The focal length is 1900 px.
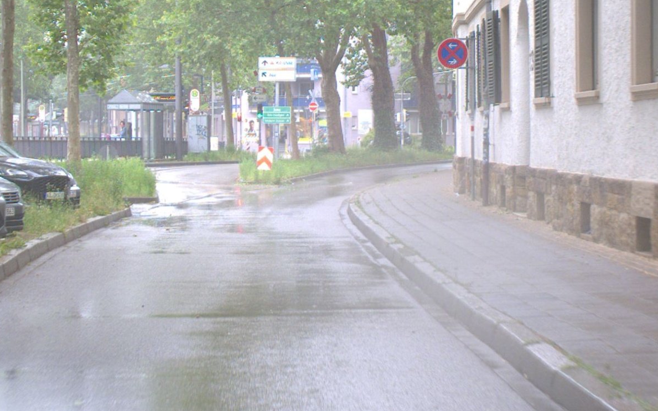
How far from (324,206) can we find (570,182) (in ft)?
143

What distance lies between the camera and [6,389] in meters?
11.9

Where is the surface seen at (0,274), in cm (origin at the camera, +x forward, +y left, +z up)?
(1892, 329, -69)

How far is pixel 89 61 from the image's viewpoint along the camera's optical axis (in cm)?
4668

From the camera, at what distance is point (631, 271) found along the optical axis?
1822 cm

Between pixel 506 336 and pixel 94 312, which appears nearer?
pixel 506 336

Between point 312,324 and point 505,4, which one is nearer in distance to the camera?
point 505,4

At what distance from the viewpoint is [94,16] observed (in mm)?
46805

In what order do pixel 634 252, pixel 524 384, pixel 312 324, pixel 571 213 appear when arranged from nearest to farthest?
pixel 524 384 < pixel 634 252 < pixel 571 213 < pixel 312 324

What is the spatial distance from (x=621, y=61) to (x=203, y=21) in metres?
52.5

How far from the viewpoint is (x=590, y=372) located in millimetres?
11227

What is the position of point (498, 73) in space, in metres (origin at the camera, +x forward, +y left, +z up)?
(35.59, -3.18, 2.46)

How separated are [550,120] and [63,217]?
7.14 m

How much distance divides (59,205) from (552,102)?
7.27m

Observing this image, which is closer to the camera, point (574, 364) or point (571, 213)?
point (574, 364)

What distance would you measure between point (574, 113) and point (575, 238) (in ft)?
10.6

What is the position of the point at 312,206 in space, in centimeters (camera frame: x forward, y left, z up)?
(6889, 61, -3)

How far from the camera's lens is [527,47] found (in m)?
31.0

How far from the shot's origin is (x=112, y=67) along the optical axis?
47.7m

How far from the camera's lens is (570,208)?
25719 millimetres

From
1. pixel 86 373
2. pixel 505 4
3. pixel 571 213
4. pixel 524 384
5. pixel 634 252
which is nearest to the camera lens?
pixel 524 384

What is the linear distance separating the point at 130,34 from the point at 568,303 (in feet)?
108

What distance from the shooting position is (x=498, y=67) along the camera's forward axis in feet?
117
